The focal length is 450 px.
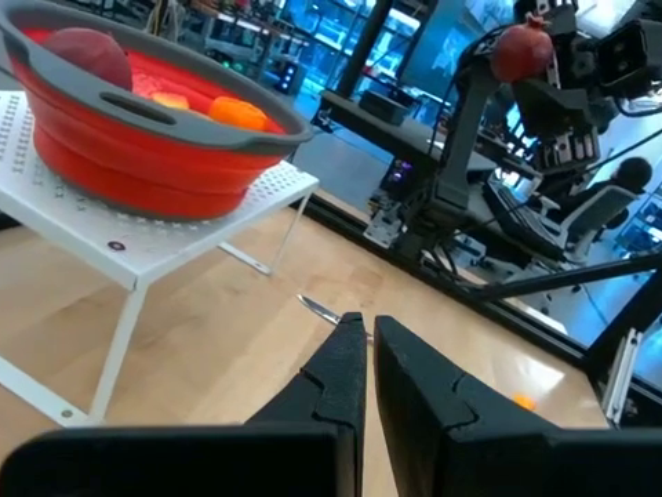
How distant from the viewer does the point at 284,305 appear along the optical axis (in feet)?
1.715

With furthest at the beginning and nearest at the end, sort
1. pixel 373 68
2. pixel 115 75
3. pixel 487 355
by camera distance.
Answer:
1. pixel 373 68
2. pixel 487 355
3. pixel 115 75

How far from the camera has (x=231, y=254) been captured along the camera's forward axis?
1.862ft

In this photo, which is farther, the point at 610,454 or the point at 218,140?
the point at 218,140

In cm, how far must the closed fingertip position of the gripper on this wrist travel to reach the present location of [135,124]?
14.2

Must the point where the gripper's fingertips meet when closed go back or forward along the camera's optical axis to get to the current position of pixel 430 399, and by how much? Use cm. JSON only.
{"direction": "back", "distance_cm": 4.4}

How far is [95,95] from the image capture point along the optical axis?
0.189 meters

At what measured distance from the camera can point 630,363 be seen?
2.261 feet

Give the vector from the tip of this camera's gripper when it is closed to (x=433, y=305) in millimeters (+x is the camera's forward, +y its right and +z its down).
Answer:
(599, 154, 71)

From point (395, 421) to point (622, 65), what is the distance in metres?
0.465

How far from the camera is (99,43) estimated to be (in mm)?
231

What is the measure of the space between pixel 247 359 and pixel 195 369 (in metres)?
0.054

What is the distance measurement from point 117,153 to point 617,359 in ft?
2.516

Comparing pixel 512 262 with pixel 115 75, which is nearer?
pixel 115 75

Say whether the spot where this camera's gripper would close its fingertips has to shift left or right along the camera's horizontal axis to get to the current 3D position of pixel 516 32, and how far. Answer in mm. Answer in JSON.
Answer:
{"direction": "right", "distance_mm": 157}

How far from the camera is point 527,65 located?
40.8cm

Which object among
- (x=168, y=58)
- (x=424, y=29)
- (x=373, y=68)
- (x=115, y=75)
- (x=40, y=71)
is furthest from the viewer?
(x=373, y=68)

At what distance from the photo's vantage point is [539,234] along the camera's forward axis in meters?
1.074

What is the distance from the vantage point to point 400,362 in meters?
0.079

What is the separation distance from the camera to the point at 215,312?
0.453m

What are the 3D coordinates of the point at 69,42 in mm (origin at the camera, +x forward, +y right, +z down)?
(222, -132, -104)

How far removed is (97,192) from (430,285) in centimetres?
61.0

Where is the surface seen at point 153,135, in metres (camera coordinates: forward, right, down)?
(0.210, -0.084, -0.053)

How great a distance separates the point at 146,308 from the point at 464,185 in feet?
1.781

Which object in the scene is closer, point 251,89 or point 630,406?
point 251,89

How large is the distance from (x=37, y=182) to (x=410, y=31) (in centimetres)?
116.5

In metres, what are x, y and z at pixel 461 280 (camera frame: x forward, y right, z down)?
(0.794, 0.231, 0.058)
